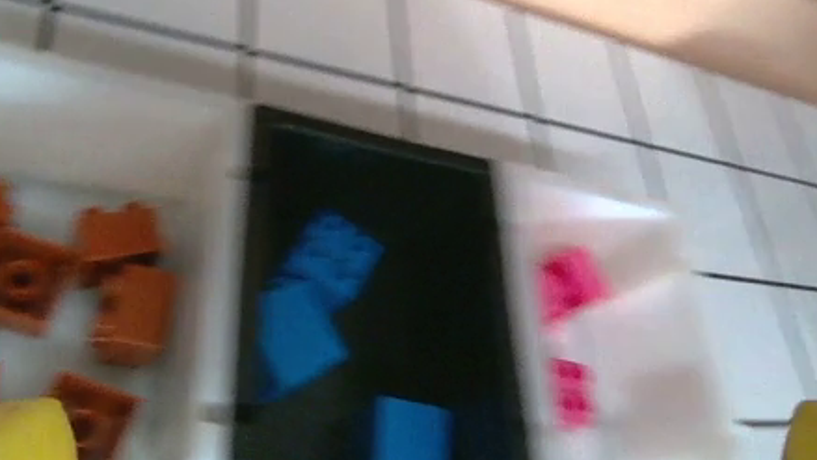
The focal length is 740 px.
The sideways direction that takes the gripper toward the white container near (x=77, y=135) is left.
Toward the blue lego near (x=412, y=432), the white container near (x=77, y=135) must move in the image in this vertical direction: down.
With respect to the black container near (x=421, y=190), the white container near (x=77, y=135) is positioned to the left in the frame.
